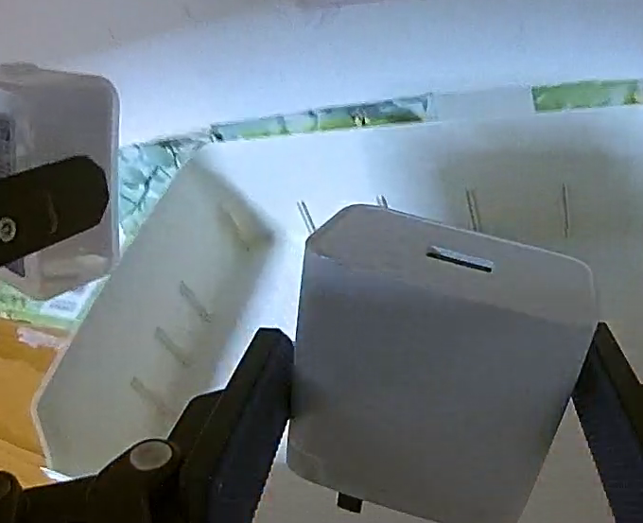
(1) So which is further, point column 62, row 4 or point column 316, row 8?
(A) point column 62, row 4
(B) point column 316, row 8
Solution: A
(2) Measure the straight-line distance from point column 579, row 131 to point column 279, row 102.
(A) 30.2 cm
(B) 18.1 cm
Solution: B
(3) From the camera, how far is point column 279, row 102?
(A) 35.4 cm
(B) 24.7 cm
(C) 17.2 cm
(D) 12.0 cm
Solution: A
